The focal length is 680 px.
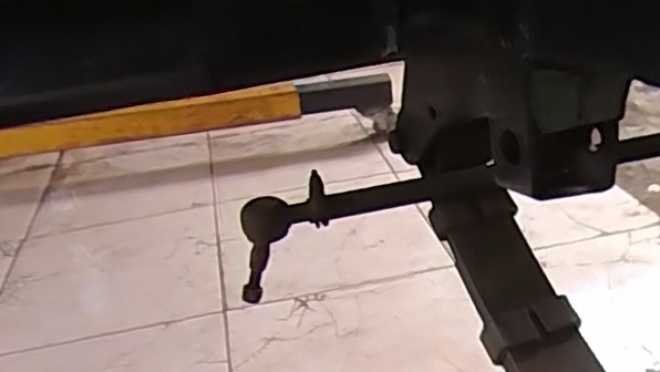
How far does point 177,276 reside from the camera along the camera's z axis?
1.14 meters

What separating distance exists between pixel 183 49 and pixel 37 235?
0.83 metres

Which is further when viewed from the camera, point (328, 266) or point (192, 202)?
point (192, 202)

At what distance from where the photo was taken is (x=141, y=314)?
3.449ft

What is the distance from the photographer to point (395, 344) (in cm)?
95.6

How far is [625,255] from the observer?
3.563 ft

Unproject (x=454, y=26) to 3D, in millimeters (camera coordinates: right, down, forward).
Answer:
(87, -112, 475)

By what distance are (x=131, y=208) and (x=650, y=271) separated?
93.5 centimetres

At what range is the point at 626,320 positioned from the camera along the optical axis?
0.95m

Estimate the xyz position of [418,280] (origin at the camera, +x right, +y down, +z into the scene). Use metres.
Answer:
(0.141, 0.152, 1.089)

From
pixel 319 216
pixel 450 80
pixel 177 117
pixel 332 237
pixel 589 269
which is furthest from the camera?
pixel 177 117

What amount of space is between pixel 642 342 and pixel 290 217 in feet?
1.99

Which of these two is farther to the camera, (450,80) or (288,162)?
(288,162)

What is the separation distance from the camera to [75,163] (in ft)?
4.90

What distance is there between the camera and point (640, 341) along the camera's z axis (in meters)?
0.92

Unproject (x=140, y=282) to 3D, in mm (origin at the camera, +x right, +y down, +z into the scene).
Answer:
(-315, 161, 1126)

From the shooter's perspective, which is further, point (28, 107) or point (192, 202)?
point (192, 202)

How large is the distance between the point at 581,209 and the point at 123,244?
828 mm

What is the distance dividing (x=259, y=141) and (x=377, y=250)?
48.5 centimetres

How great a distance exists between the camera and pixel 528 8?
1.266 feet

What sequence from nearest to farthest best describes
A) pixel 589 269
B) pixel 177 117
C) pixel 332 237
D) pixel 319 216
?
pixel 319 216, pixel 589 269, pixel 332 237, pixel 177 117

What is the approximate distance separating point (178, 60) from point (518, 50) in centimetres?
30.8

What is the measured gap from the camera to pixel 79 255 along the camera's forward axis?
1.21 metres
